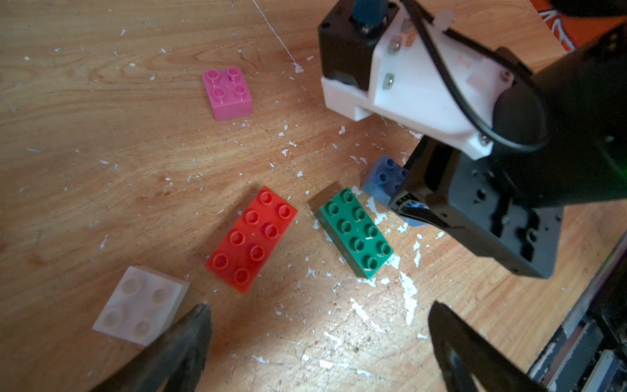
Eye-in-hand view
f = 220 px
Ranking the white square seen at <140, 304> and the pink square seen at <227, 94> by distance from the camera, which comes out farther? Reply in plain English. the pink square
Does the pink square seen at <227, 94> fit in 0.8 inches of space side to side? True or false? False
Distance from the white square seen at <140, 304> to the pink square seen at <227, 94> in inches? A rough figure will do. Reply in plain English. Around 6 inches, point to point.
